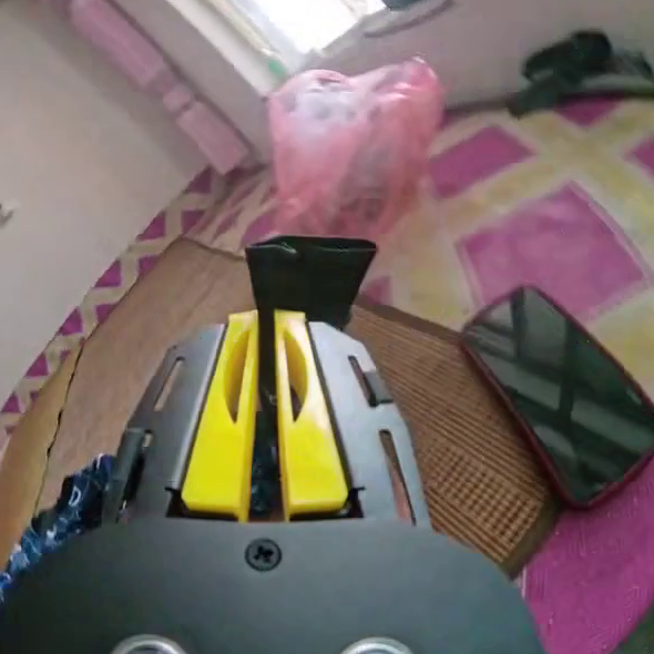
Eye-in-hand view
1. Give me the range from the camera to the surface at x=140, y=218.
The depth is 2.86 metres.
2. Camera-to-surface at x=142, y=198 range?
2.82 metres.
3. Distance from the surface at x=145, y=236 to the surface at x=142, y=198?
Around 0.43 metres.
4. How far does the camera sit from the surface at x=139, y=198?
2.80 metres, roughly.
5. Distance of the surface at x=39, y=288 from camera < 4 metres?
yes
